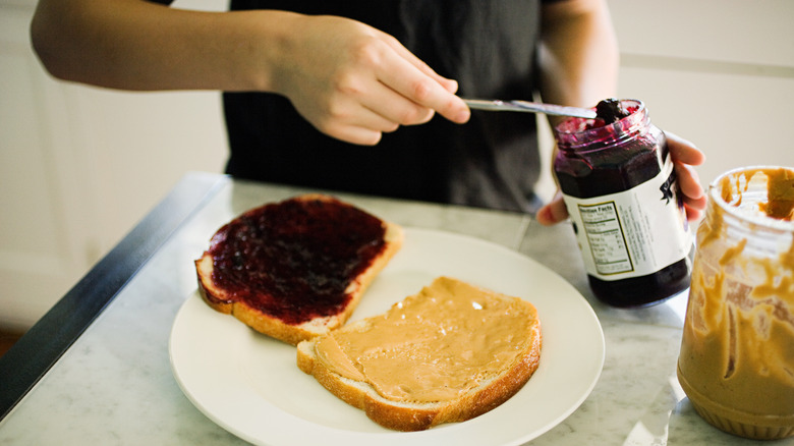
| the slice of bread seen at (x=430, y=356) depth value (mm) | 553 |
| camera depth of the spot at pixel (x=605, y=183) (mm) | 553 |
| camera-to-butter knife distance (mm) | 591 |
| farther from viewpoint the spot at pixel (x=403, y=148) vs the spot at pixel (x=767, y=321) | spot at pixel (x=403, y=148) |
| the spot at pixel (x=602, y=178) distance from lens (mm) | 553 |
